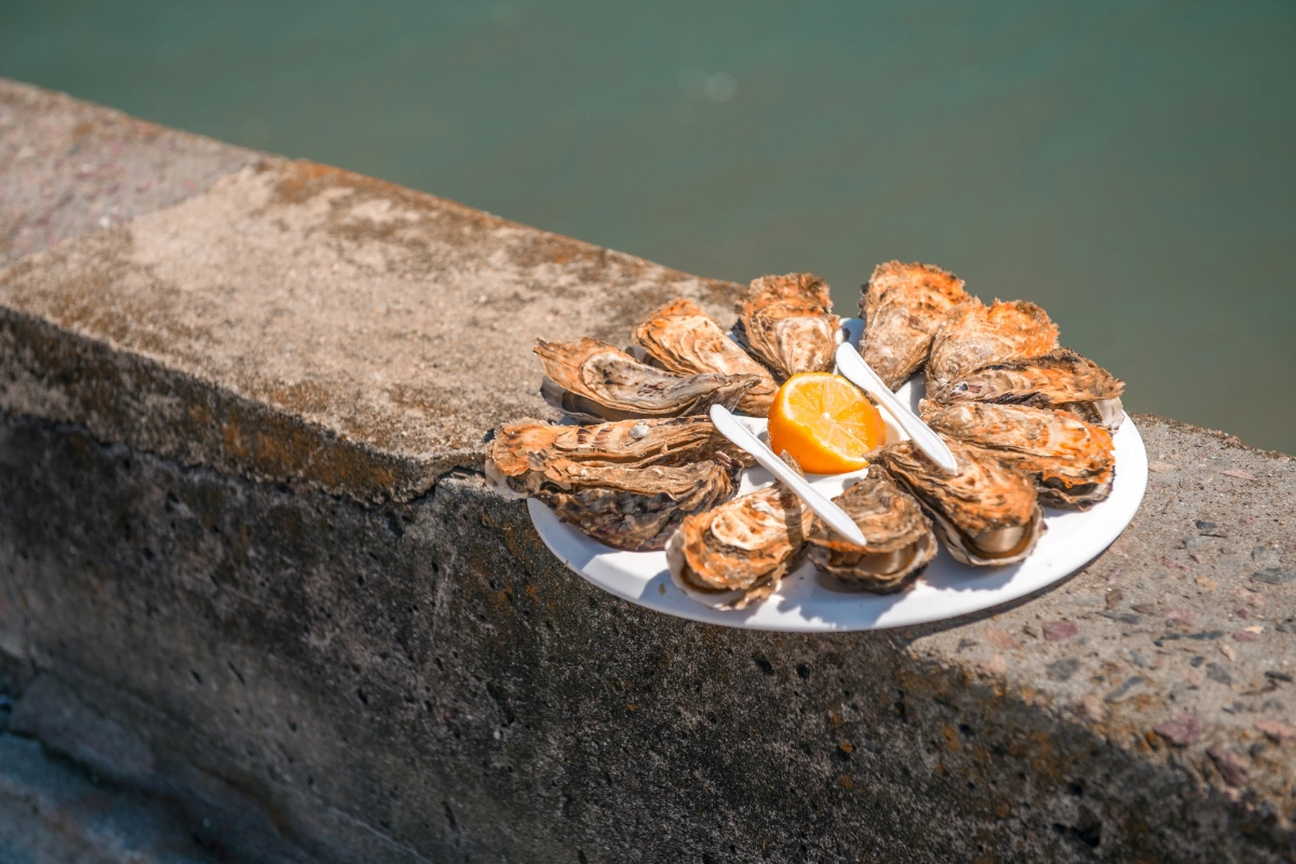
> Longest side of the round ceramic plate at (x=853, y=605) — how long?
About 23.1 centimeters, I think.
> I need the length of the oyster at (x=602, y=446).
around 11.6 centimeters
> What's the distance between the oyster at (x=602, y=446) and the white plastic knife at (x=786, y=475)?
Just about 8.9 centimeters.
